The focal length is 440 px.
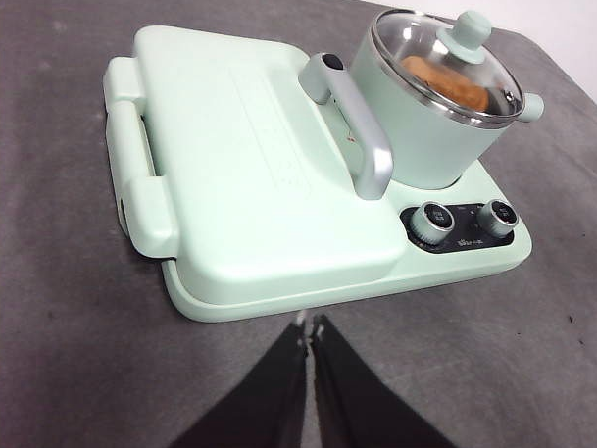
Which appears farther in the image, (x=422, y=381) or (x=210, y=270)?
(x=422, y=381)

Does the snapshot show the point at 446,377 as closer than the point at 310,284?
No

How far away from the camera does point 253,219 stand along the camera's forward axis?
0.940 ft

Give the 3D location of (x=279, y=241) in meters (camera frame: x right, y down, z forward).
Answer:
(-0.012, 0.011, 0.283)

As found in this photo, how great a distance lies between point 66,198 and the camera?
35.0 cm

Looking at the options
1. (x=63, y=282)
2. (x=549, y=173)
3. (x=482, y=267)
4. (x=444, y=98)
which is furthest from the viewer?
(x=549, y=173)

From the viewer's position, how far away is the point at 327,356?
0.095 meters

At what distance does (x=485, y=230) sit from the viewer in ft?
1.348

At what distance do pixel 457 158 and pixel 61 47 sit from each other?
39.9 centimetres

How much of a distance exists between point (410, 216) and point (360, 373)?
12.22 inches

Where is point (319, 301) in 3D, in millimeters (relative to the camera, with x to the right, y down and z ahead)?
(15, 57, 325)

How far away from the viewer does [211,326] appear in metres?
0.328

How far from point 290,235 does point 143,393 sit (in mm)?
136

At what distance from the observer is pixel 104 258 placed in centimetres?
33.1

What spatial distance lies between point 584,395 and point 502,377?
9.3cm

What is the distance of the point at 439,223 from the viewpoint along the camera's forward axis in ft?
1.212

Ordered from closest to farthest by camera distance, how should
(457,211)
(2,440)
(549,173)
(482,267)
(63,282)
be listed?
(2,440), (63,282), (482,267), (457,211), (549,173)

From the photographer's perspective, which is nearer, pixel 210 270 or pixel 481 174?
pixel 210 270

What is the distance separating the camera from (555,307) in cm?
47.3

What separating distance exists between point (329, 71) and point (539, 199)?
39.3 centimetres

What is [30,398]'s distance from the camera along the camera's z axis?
26.3cm

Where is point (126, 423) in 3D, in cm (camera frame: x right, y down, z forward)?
(-10.3, 12.0, 27.2)

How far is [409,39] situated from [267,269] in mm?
257
